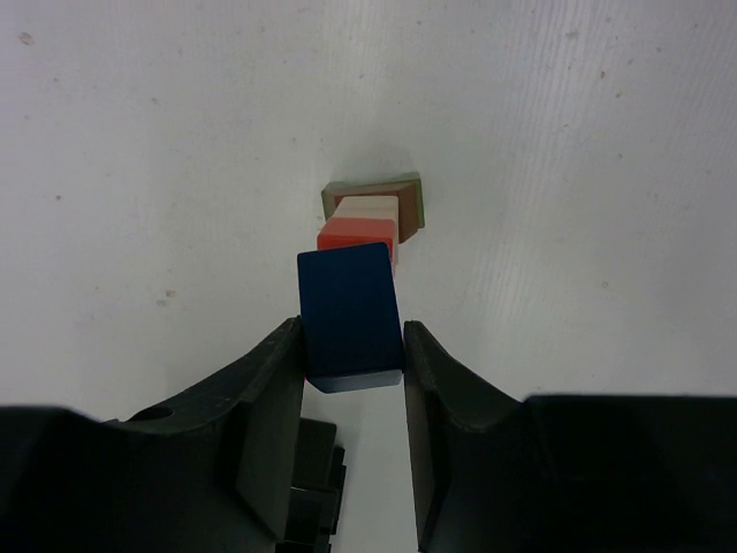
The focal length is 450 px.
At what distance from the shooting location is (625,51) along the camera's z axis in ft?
0.858

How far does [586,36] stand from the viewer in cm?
26.0

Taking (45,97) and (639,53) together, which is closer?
(639,53)

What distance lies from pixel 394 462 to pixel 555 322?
177mm

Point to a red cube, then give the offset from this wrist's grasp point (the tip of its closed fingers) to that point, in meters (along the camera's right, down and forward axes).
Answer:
(356, 234), offset (0.000, -0.043, 0.038)

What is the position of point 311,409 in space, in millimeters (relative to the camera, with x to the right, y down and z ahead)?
(-52, 105, 363)

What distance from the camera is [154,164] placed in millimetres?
298

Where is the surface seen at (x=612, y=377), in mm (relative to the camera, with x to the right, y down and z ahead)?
(180, 74, 340)

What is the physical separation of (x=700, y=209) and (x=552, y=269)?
0.332 feet

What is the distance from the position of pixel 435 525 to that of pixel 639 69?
0.291 metres

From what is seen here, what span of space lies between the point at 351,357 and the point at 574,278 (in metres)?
0.231

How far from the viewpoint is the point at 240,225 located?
310 mm

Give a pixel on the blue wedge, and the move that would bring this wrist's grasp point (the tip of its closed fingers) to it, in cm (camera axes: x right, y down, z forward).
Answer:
[348,311], offset (0.0, -1.5, -0.8)

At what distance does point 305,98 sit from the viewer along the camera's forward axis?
10.98 inches

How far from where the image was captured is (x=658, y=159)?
0.282 meters

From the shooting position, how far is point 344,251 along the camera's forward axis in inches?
5.81

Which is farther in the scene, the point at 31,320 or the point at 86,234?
the point at 31,320

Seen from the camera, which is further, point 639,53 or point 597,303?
point 597,303

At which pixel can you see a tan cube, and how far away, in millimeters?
[371,209], 224 millimeters

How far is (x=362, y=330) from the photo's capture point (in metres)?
0.138
